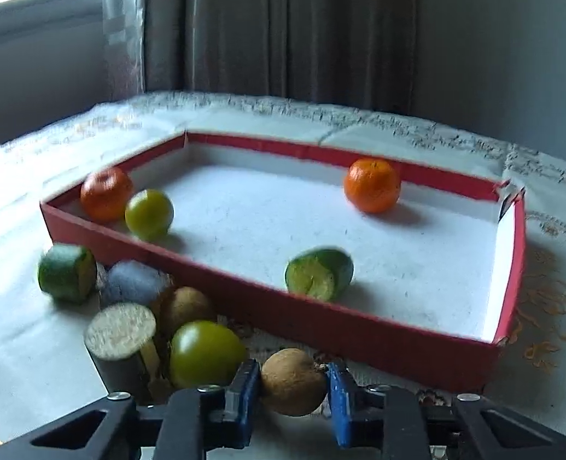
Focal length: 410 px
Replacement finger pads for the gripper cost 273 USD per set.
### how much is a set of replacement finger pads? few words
273 USD

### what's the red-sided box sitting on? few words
a patterned white tablecloth

### Estimate how far from the lens the small brown round fruit at x=293, y=382 is. Round it. Say it as you would aloud.
twelve centimetres

### What distance is there between the red box at x=351, y=334 and the small brown round fruit at x=293, y=382? Round it. Say it as you would aloud.
six centimetres

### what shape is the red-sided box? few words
rectangular, open-topped

### Is point x=124, y=160 or point x=106, y=93 the nearer one?
point x=124, y=160

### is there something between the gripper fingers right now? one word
Yes

